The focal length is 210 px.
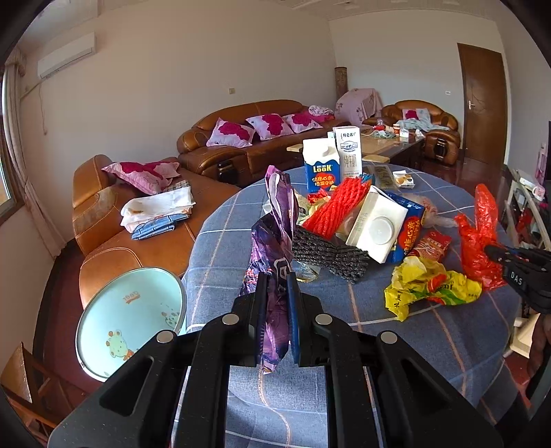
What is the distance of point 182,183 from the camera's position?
4.658 ft

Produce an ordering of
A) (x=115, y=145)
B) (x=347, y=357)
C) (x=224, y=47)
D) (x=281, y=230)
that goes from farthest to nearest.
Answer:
1. (x=224, y=47)
2. (x=115, y=145)
3. (x=281, y=230)
4. (x=347, y=357)

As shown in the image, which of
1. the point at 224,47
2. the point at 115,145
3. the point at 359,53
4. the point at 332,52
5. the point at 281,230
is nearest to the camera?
the point at 281,230

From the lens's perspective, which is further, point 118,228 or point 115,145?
point 115,145

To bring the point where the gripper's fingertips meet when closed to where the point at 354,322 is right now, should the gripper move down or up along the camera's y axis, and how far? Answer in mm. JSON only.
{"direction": "down", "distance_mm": 61}

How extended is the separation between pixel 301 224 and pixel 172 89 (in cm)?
272.3

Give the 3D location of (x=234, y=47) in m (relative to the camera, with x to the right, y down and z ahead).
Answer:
(-0.592, -2.569, 2.203)

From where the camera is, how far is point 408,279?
7.11 inches

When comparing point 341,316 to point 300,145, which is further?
point 300,145

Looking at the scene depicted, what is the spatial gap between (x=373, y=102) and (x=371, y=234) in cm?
411.2

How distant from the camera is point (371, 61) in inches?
114.15

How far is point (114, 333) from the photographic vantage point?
0.281 metres

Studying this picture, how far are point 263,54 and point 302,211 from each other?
3468mm

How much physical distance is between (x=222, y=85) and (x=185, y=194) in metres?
2.213

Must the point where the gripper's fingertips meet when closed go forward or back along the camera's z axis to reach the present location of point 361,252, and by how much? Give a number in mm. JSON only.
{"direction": "forward", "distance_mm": 101}

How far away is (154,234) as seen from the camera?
831 millimetres

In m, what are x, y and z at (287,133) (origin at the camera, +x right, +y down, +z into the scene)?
(0.143, -1.130, 2.418)

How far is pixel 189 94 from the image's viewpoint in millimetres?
2156

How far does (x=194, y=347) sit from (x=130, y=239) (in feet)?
3.282

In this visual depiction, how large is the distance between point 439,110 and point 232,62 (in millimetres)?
3222

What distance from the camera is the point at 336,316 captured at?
19.8cm

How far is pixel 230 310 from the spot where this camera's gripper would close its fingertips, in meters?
0.112

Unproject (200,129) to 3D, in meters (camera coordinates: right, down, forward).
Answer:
(-0.884, -1.142, 2.203)

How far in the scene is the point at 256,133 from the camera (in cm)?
236.7

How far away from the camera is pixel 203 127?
7.238 feet

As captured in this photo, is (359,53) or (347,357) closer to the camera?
(347,357)

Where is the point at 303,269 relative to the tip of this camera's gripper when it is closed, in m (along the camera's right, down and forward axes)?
(0.036, 0.019, 0.134)
